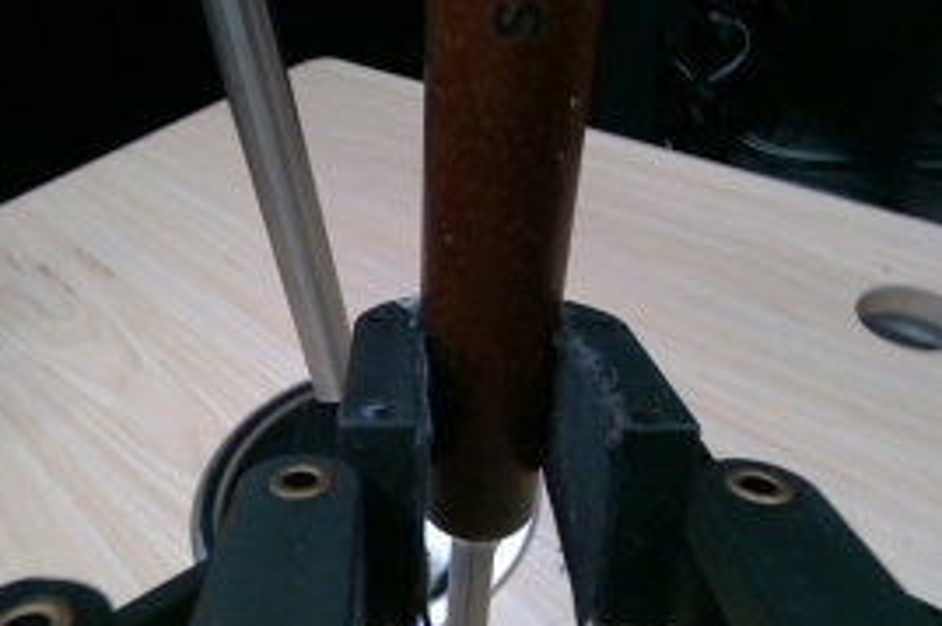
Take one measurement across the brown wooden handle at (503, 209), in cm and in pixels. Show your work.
Physical size ≈ 1.6 cm
Edges: (424, 207), (571, 212)
Size in pixels = √((571 − 424)² + (212 − 207)²) = 147 px
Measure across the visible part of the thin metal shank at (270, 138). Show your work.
Physical size ≈ 1.6 cm
Edges: (245, 146), (299, 130)
Size in pixels = √((299 − 245)² + (146 − 130)²) = 56 px
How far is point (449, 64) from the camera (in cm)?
7.8
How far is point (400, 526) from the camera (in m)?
0.075
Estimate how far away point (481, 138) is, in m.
0.079
